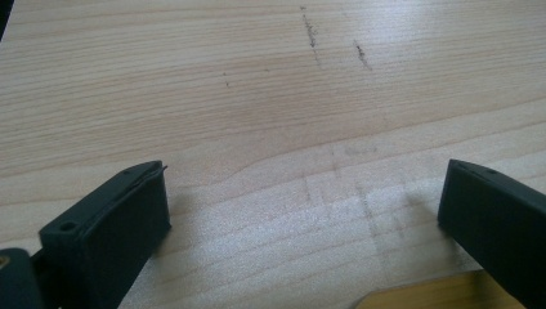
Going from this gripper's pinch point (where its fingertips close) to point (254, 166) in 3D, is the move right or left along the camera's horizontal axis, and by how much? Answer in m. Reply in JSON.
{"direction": "left", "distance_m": 0.017}

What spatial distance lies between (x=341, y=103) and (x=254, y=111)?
0.037 meters

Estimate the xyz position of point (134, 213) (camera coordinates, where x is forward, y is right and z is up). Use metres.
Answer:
(0.067, -0.033, -0.014)

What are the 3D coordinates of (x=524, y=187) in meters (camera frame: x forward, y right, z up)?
(0.065, 0.059, -0.008)

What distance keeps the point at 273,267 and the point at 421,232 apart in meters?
0.052

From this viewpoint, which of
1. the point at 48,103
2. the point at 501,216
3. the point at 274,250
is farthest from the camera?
the point at 48,103

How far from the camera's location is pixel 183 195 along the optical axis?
0.102 meters

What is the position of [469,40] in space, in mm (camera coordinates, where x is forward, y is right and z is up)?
(135, 96, 55)

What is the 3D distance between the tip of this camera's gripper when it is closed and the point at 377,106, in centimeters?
4.4

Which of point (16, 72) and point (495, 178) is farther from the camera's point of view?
point (16, 72)

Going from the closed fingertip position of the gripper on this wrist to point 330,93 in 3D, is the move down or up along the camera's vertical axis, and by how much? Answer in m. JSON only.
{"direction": "up", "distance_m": 0.033}

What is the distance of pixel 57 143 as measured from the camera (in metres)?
0.111

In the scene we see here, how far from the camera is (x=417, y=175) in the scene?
10.5 cm

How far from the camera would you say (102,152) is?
0.109m

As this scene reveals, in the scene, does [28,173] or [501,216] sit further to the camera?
[28,173]

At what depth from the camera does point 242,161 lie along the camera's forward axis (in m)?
0.108

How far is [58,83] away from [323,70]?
120mm

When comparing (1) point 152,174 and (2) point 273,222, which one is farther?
(2) point 273,222

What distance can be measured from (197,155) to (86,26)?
97 mm

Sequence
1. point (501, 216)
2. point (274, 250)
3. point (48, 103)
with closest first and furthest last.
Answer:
point (501, 216), point (274, 250), point (48, 103)

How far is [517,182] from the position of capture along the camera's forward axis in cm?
6.7

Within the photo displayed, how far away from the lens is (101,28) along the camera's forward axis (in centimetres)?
13.9

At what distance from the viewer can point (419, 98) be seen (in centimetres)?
12.0

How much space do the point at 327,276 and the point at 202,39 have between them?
0.387 feet

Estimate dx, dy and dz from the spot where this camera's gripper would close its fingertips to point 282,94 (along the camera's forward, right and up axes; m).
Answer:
(0.009, -0.006, 0.032)

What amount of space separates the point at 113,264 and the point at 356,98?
104mm

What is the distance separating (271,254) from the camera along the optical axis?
3.66 inches
